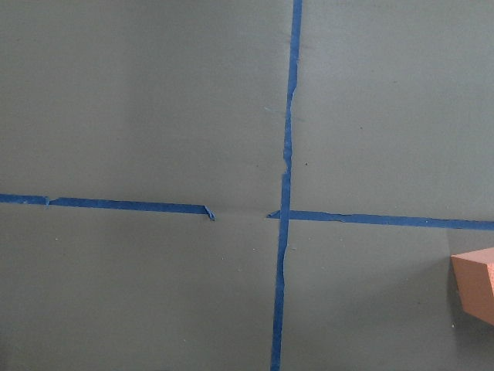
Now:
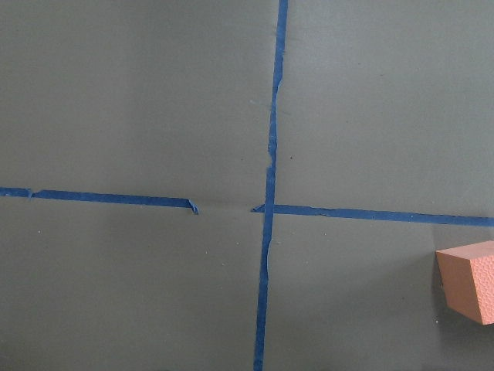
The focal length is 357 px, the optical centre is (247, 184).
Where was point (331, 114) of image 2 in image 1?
[345, 120]
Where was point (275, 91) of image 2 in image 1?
[289, 98]
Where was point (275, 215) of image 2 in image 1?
[290, 221]
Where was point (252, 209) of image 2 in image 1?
[267, 215]
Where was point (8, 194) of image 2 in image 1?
[25, 202]
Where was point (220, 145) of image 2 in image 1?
[235, 152]
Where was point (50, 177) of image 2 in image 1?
[67, 184]
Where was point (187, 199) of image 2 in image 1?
[203, 206]
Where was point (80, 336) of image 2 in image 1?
[97, 343]
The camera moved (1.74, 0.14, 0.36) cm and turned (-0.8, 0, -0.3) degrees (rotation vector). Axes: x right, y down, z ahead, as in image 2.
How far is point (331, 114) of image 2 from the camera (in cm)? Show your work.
Match in image 1: (345, 120)
Lens distortion: small
Without the rotation = (345, 120) rotated by (0.8, 0, 0.3) degrees = (346, 115)
Shift in x = 346 − 331 = 15 px
Pixels from centre = 346 − 247 = 99 px
Depth = (focal length × move right − pixels from centre × move ahead) ÷ shift = (357 × 1.74 − 99 × 0.36) ÷ 15 = (621.18 − 35.64) ÷ 15 = 585.54 ÷ 15 = 39.0 cm
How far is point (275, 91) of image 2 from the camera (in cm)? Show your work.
Match in image 1: (289, 98)
Lens distortion: small
Without the rotation = (289, 98) rotated by (0.8, 0, 0.3) degrees = (290, 93)
Shift in x = 290 − 275 = 15 px
Pixels from centre = 290 − 247 = 43 px
Depth = (focal length × move right − pixels from centre × move ahead) ÷ shift = (357 × 1.74 − 43 × 0.36) ÷ 15 = (621.18 − 15.48) ÷ 15 = 605.7 ÷ 15 = 40.4 cm
